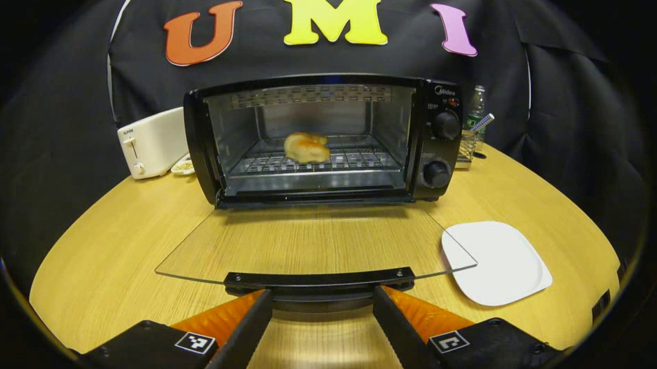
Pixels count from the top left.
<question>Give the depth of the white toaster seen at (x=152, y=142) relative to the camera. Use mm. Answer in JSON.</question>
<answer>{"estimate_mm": 367}</answer>
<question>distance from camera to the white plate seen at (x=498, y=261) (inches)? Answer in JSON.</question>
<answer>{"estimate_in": 6.6}</answer>
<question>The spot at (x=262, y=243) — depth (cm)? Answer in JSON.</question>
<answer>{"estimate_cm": 22.5}</answer>
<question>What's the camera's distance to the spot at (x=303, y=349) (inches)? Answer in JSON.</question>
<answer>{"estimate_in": 4.7}</answer>
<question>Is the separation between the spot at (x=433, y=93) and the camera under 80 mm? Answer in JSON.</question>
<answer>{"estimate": false}</answer>
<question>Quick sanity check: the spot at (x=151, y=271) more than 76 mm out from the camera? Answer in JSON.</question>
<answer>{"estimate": true}</answer>
